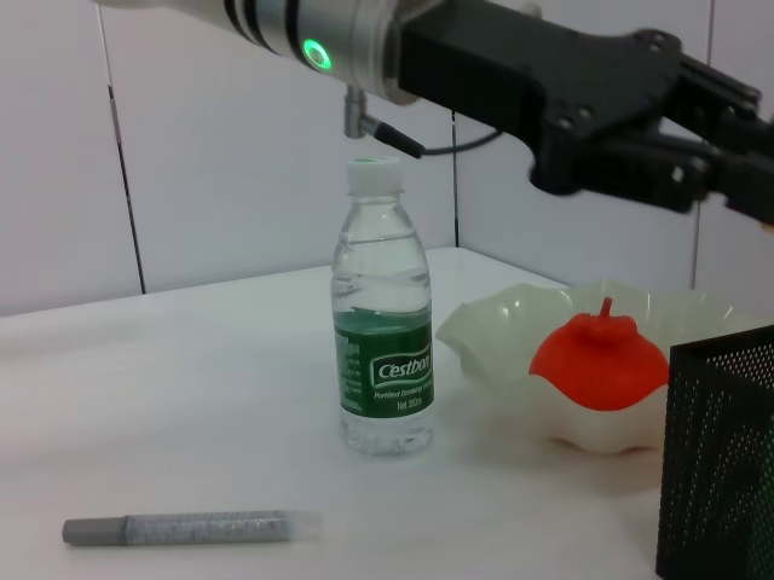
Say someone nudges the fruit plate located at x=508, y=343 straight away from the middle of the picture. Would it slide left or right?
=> right
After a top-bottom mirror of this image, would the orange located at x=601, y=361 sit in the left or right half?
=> right
